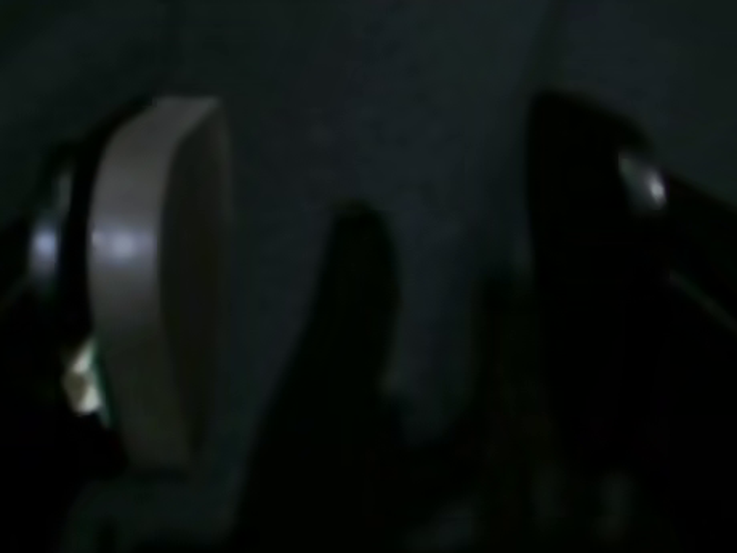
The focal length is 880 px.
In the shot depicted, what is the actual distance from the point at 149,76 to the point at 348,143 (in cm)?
5.6

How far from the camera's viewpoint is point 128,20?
225 mm

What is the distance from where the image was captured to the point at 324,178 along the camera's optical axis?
212mm

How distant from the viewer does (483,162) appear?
208mm

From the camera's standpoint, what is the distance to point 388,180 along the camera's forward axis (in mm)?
210

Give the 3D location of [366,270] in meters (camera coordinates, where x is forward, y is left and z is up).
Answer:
(0.208, 0.001, 0.002)

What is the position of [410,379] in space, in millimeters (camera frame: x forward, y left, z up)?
(204, -9, -23)

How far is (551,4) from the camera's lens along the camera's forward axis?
21.4 centimetres

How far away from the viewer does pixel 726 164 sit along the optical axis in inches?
7.89

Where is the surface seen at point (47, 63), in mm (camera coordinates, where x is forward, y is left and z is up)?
(226, 85, 56)

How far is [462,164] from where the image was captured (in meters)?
0.209

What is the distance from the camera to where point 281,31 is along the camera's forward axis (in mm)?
220

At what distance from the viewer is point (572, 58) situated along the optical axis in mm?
210
